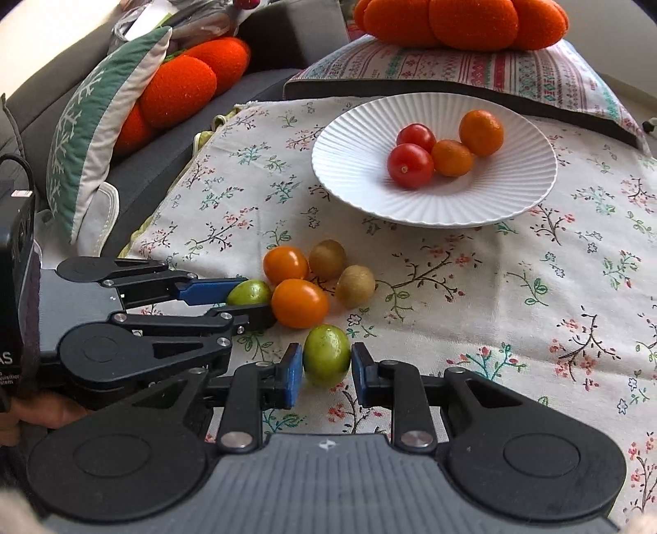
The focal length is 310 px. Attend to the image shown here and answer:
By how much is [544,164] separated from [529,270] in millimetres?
92

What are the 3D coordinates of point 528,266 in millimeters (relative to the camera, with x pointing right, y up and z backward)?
(141, 8, -179)

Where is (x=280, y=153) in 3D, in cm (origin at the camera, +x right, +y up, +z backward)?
(-5.6, 15.6, -35.3)

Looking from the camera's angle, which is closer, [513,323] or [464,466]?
[464,466]

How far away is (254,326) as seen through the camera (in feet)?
0.64

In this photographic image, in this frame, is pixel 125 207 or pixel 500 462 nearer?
pixel 500 462

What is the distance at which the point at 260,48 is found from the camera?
0.53 m

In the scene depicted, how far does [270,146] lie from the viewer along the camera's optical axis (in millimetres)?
367

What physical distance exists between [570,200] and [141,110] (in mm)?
608

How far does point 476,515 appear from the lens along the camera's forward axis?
0.111 ft

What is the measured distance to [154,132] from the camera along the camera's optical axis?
0.44 metres

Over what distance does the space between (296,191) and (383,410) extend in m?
0.22

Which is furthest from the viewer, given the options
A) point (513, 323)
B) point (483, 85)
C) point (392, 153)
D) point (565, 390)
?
point (483, 85)

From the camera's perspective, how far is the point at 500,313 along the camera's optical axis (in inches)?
6.57

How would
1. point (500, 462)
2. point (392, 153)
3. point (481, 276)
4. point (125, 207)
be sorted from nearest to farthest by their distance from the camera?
point (500, 462), point (481, 276), point (392, 153), point (125, 207)

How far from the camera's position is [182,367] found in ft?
0.40

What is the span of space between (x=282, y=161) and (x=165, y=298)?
0.724 feet

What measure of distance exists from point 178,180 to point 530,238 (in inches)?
17.06

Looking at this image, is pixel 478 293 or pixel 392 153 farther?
pixel 392 153

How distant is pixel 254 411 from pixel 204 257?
0.23 meters

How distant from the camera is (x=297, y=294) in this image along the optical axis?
19.1 centimetres

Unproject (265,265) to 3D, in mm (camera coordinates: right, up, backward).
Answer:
(-44, 10, -222)

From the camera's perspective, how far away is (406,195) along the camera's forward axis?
0.757 ft
